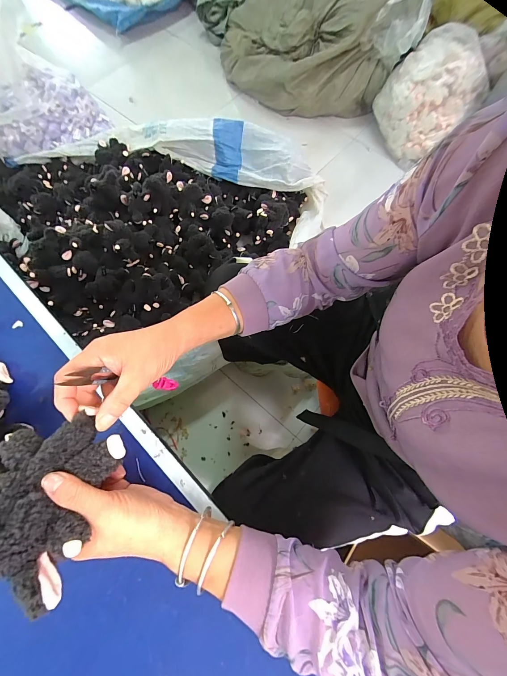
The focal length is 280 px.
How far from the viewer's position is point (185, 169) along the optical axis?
1.045m

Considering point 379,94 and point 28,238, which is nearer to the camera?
point 28,238

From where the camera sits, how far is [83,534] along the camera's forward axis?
0.765ft

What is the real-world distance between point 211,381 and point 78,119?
107.5 cm

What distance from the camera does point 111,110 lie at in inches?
49.62

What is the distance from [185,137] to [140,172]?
8.11 inches

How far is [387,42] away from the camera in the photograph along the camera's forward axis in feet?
3.489

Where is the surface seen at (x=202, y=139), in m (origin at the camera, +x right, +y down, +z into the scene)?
(-0.184, -0.712, 0.993)

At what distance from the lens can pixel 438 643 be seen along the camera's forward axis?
0.206 metres

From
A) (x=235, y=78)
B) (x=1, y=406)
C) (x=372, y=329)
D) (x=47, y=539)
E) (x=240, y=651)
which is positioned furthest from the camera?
(x=235, y=78)

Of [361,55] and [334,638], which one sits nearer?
[334,638]

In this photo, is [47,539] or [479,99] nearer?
[47,539]

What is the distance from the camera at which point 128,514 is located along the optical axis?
0.821 ft

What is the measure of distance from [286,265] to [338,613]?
375 millimetres

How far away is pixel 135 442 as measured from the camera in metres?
0.348

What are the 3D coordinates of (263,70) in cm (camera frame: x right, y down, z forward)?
(4.2, -116.1, 120.3)

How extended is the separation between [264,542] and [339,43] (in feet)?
5.141

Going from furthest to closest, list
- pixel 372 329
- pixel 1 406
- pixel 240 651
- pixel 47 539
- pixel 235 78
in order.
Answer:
pixel 235 78
pixel 372 329
pixel 1 406
pixel 240 651
pixel 47 539

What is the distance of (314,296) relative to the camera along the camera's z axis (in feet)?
1.322

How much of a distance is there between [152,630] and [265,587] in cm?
14.8

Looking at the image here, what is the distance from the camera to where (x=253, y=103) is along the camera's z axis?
1.276 m

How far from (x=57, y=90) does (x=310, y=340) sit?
1246 millimetres

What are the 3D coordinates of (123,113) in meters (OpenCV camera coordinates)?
(-0.601, -1.037, 1.281)
